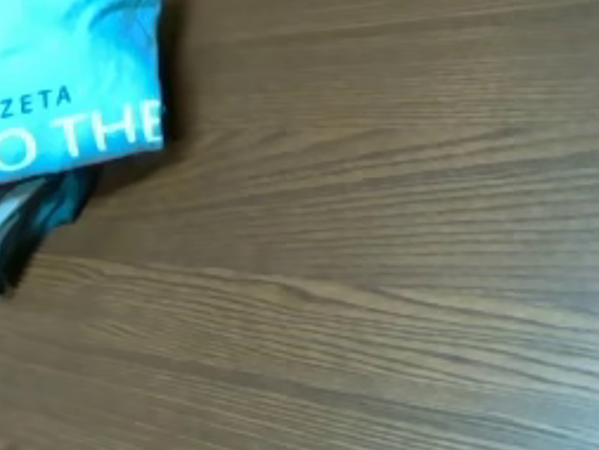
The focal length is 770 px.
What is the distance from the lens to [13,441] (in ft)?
2.075

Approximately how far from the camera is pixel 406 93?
1.878 feet

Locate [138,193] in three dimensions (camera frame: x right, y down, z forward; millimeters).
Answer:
(-140, -28, 666)

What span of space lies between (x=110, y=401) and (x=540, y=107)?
0.386m

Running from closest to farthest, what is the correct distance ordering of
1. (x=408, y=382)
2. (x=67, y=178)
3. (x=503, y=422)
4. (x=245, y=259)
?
(x=503, y=422) < (x=408, y=382) < (x=245, y=259) < (x=67, y=178)

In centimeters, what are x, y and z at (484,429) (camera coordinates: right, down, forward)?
(10.9, 12.0, 46.0)

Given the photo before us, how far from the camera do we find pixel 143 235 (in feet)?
2.116

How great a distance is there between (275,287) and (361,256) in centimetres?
6.9

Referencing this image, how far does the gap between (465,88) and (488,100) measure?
21 mm

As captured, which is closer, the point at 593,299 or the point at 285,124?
the point at 593,299

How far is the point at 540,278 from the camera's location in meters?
0.475

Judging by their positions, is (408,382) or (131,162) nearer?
(408,382)

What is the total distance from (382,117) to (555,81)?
12.5cm

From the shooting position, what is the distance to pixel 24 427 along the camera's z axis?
631mm

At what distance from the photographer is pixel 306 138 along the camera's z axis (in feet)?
1.970

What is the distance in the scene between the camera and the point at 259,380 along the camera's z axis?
0.543 metres

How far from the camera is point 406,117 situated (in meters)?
0.564

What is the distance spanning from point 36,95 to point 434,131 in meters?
0.315

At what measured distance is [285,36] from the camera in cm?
64.9

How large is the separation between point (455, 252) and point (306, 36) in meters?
0.239

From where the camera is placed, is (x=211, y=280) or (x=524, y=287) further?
(x=211, y=280)

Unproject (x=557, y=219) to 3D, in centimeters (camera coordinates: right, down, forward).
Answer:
(16.1, -0.4, 48.4)

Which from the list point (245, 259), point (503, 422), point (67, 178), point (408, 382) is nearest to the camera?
point (503, 422)
